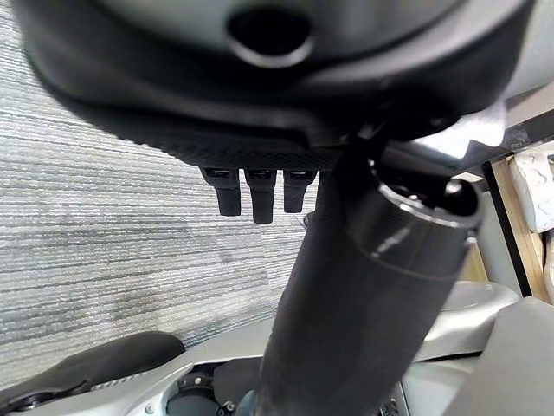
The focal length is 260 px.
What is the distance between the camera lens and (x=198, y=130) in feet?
0.203

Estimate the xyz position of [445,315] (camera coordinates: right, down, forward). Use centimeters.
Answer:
(8.6, 5.4, 14.5)

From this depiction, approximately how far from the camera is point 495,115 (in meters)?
0.062

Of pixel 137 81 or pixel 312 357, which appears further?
pixel 312 357

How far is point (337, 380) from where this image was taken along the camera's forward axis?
0.246 feet

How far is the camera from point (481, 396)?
0.338 feet

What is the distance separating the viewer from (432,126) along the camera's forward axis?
0.059 meters

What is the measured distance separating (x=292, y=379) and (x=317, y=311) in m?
0.030

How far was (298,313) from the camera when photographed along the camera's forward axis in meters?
0.074

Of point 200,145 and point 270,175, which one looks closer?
point 200,145

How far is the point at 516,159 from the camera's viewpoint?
261 millimetres

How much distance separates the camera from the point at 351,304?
63 mm

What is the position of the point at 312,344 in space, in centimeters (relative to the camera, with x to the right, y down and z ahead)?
(0.6, 3.5, 7.3)

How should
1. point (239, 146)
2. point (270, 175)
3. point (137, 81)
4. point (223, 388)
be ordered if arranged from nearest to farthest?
point (137, 81) < point (239, 146) < point (270, 175) < point (223, 388)

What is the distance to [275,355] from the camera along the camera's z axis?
0.286ft

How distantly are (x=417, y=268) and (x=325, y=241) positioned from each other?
0.070 ft

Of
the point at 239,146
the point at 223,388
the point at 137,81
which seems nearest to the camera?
the point at 137,81

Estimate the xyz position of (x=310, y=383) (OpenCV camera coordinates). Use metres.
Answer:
(0.006, 0.050, 0.079)

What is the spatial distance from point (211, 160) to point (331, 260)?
0.153 ft

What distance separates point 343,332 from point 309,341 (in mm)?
11

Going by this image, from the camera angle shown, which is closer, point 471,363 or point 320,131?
point 320,131

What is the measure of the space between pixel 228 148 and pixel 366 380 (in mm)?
75

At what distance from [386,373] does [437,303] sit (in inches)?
0.98
